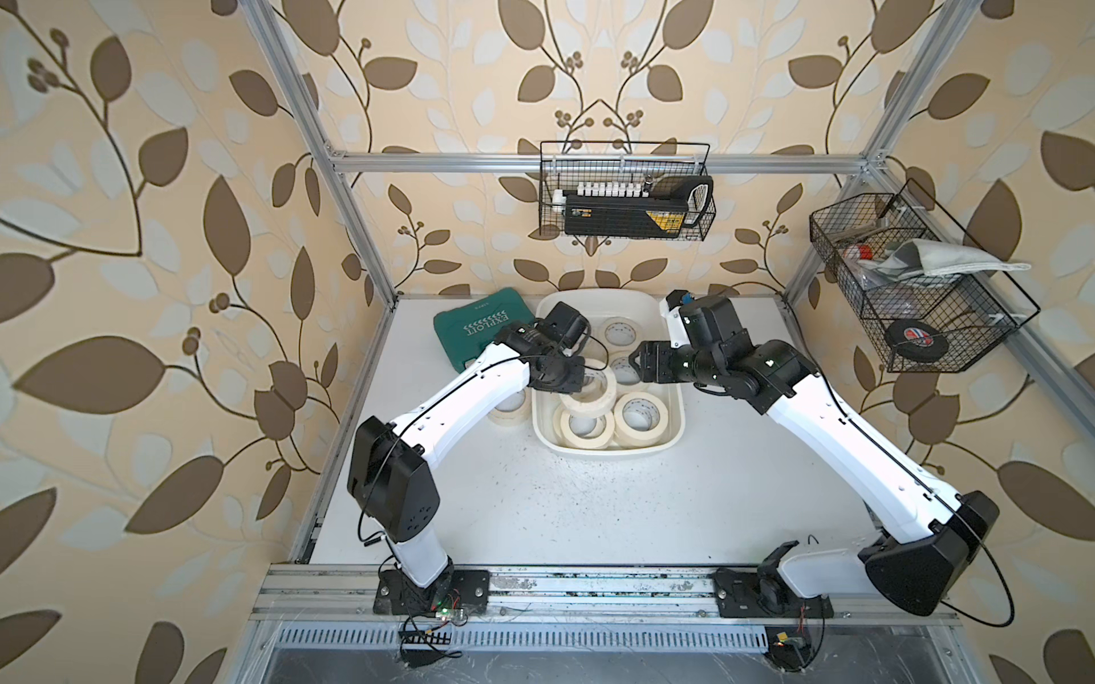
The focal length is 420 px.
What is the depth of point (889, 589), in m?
0.448
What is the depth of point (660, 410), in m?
0.912
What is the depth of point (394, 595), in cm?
74.6
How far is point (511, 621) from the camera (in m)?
0.728
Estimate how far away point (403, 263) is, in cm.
117.8
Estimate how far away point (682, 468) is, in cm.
90.5
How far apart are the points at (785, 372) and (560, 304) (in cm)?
32.3
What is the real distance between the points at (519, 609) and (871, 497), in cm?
58.7
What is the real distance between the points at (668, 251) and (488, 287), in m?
0.524
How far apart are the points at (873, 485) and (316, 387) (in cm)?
100.1
